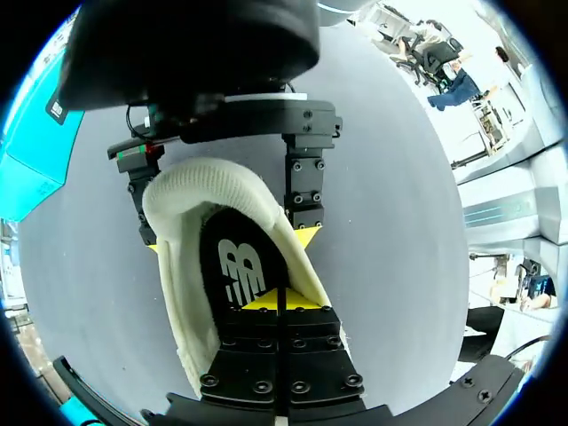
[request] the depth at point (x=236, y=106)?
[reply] 7.0 centimeters
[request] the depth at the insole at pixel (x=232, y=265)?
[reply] 11.7 centimeters
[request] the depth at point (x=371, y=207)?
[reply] 19.3 centimeters
